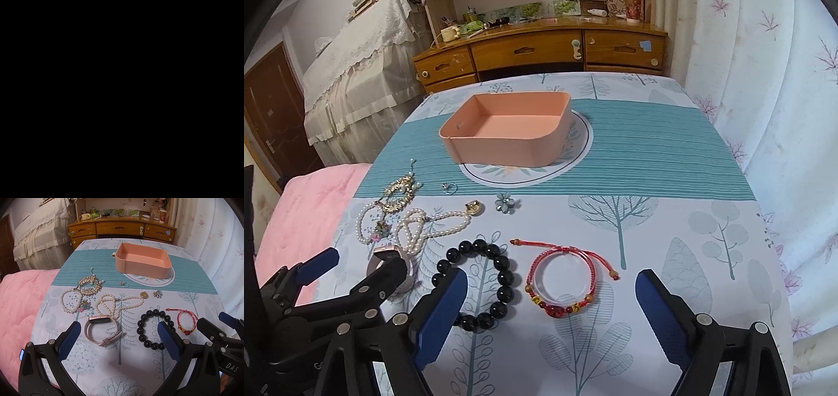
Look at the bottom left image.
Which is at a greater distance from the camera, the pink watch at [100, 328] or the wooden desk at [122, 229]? The wooden desk is further away.
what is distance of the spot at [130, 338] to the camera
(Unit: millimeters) Around 171 mm.
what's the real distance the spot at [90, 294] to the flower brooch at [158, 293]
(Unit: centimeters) Estimated: 17.6 cm.
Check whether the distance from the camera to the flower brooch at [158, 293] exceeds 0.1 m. Yep
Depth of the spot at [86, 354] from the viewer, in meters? I'd say 0.148 m.
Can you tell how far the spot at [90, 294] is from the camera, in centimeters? That's 23.4 cm.
